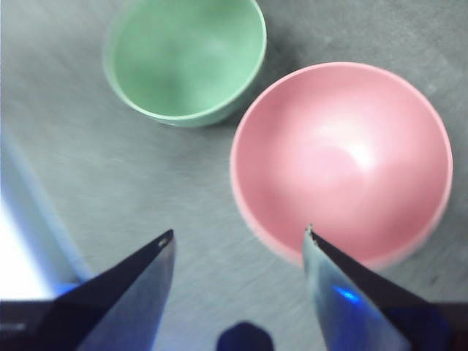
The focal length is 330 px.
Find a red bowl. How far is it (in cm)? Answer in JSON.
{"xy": [344, 161], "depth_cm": 31.0}
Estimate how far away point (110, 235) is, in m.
0.333
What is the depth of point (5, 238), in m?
0.349
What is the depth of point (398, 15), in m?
0.349
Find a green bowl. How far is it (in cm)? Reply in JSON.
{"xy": [186, 62], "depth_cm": 36.2}
